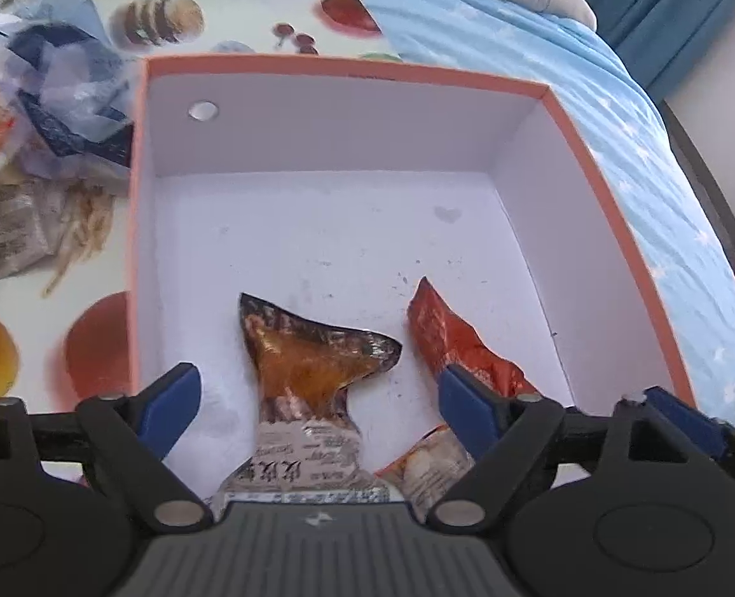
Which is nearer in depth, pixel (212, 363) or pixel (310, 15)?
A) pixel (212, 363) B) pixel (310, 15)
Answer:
A)
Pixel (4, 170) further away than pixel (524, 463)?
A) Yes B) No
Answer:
A)
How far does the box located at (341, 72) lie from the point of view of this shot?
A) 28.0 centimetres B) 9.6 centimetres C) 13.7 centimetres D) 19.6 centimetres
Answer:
A)
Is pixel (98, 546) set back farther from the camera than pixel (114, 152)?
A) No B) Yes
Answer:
A)
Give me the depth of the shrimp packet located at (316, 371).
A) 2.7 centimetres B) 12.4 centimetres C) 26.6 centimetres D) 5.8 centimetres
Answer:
C)
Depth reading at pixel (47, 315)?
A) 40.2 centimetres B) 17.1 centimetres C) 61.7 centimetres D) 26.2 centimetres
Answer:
D)
